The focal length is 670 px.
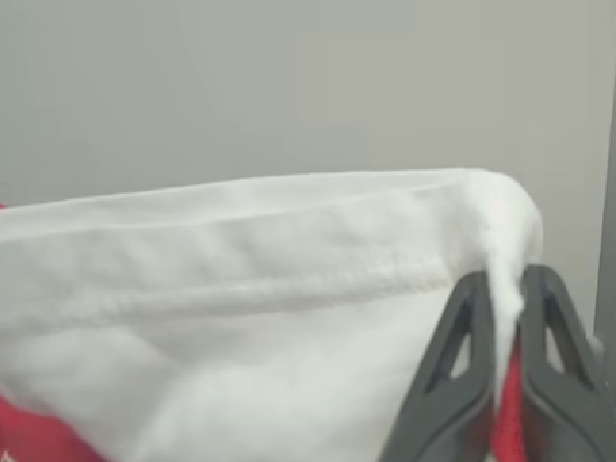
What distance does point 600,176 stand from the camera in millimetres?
569

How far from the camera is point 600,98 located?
21.39 inches

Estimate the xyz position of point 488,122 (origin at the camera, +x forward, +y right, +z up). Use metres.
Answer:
(0.611, 0.163, 0.102)

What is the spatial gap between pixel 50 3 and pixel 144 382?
2.691ft

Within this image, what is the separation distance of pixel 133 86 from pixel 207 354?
0.755 meters

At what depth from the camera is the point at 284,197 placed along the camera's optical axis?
12.1cm

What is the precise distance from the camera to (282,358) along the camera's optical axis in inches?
4.77

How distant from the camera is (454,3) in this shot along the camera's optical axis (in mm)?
587

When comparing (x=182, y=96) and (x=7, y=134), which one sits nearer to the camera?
(x=182, y=96)

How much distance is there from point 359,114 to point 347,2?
10.7cm

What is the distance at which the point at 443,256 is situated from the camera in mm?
108

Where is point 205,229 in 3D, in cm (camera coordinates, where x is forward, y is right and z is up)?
(12.4, -1.7, 0.0)

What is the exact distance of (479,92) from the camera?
0.606 meters

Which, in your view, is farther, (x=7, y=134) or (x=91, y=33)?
(x=7, y=134)

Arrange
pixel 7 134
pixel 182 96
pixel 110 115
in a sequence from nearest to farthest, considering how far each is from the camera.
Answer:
pixel 182 96, pixel 110 115, pixel 7 134

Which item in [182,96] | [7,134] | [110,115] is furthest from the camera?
[7,134]

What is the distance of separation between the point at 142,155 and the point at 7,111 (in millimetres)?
215

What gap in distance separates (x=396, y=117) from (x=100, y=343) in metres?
0.560

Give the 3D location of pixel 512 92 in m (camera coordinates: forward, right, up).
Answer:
(0.587, 0.179, 0.126)

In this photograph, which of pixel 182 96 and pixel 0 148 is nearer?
pixel 182 96

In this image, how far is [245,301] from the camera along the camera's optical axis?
0.402 feet

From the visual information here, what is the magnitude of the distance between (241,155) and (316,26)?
0.181 m

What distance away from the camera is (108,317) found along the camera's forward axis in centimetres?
13.1
